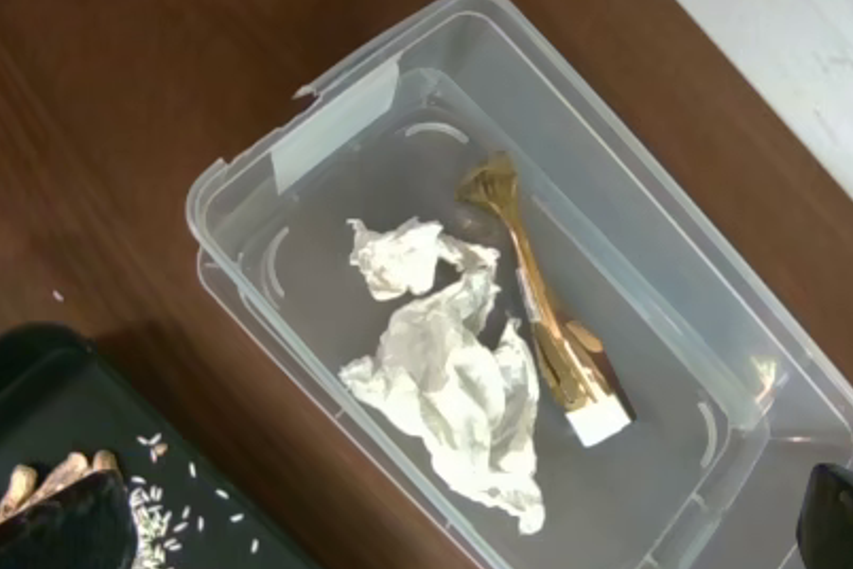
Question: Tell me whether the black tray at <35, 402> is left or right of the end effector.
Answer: Pretty sure it's left.

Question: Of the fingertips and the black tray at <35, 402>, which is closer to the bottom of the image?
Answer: The fingertips are closer to the bottom edge than the black tray at <35, 402>.

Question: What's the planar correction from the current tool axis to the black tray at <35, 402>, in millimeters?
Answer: Move the gripper 215 mm left and 136 mm down.

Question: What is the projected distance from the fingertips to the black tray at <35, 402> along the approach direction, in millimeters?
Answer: About 199 mm along the axis.

